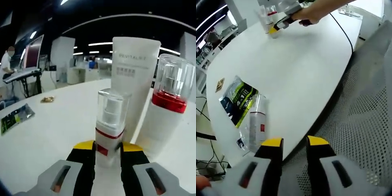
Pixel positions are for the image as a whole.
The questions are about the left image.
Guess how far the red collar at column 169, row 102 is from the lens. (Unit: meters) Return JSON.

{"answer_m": 0.055}

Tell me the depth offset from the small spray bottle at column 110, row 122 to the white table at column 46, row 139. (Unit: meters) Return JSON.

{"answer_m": 0.074}

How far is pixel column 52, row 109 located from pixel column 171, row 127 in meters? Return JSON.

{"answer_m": 0.318}

